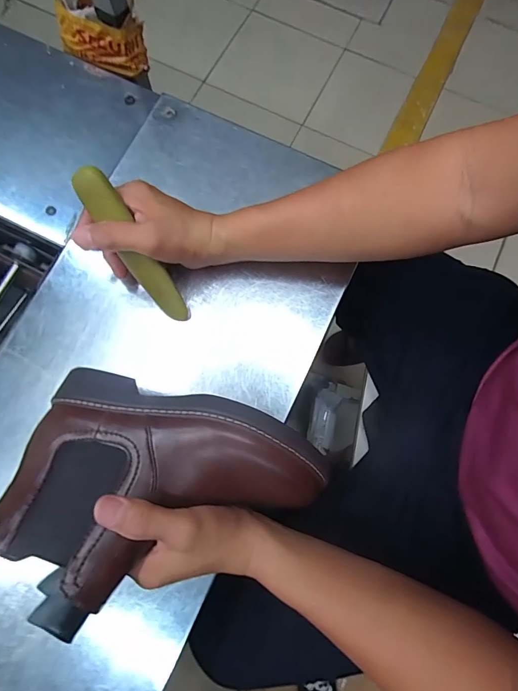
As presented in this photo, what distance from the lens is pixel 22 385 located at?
395 millimetres

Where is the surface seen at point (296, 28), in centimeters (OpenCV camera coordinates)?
(14.3, -118.7, 144.8)

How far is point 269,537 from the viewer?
1.014 feet

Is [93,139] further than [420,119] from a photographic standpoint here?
No

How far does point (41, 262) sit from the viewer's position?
0.479 meters

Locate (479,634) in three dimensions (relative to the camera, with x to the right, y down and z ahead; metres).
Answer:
(0.163, 0.213, 0.276)

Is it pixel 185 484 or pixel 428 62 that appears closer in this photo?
pixel 185 484

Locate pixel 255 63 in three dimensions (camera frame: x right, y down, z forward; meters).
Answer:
(-0.011, -1.009, 1.383)

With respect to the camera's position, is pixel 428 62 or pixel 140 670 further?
pixel 428 62

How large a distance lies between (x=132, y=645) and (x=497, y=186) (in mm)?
499

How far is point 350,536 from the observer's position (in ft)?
1.353

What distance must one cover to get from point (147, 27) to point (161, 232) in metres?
1.975

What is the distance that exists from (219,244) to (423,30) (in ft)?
5.694

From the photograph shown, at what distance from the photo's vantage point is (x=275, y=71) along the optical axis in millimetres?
1409

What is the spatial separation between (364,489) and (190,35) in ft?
6.826

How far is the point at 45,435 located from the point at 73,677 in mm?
220

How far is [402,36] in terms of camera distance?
1469 mm

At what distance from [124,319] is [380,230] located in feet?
0.896

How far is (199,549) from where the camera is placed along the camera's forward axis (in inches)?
11.23

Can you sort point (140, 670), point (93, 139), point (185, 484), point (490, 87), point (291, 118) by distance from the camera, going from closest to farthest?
point (185, 484) < point (140, 670) < point (93, 139) < point (291, 118) < point (490, 87)

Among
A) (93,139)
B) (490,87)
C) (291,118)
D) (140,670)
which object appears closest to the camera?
(140,670)

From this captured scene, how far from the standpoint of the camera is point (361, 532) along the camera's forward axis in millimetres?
412

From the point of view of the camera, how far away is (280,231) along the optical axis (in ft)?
1.166
